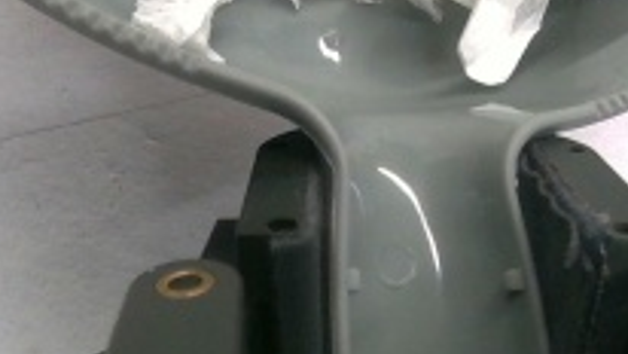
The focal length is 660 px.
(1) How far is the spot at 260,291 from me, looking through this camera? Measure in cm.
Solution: 7.7 centimetres
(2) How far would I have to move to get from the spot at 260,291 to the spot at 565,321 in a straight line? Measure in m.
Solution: 0.037 metres
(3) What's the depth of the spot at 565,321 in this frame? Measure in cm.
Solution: 7.6 centimetres
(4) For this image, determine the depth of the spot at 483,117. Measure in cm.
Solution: 9.4 centimetres
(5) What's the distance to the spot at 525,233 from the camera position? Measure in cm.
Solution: 8.7 centimetres
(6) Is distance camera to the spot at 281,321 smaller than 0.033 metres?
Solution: Nope
